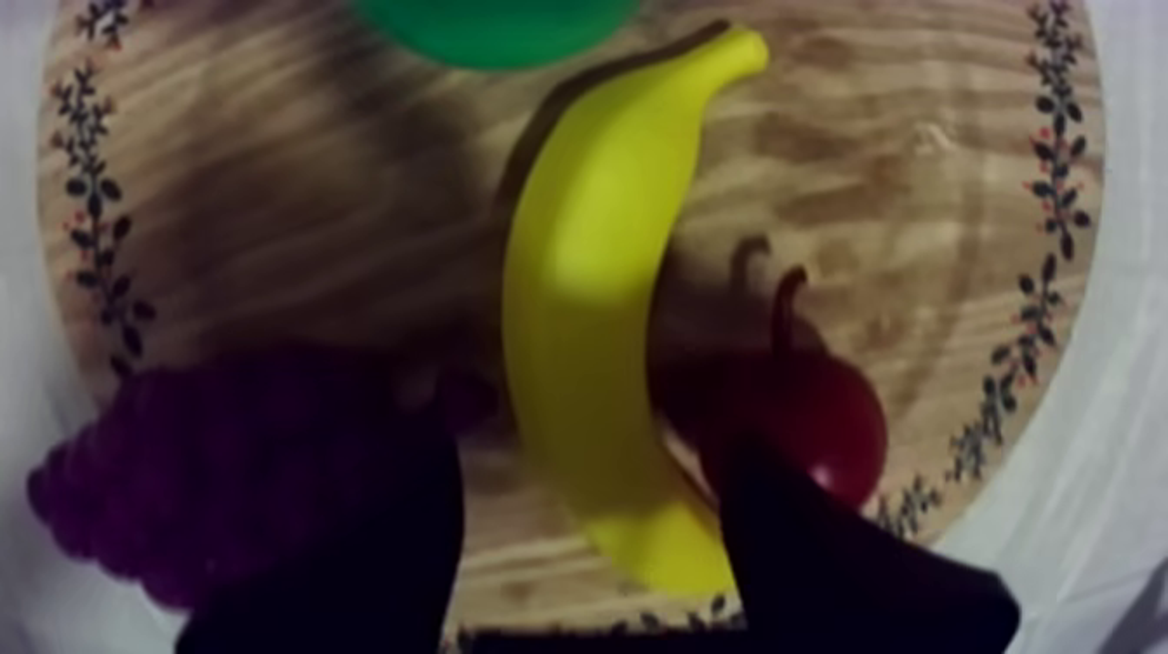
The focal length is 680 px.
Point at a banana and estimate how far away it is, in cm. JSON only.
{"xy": [591, 333], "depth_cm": 14.3}
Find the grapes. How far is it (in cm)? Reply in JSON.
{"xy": [192, 470], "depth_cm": 12.9}
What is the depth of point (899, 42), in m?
0.15
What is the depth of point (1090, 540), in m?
0.25
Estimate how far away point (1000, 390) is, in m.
0.19
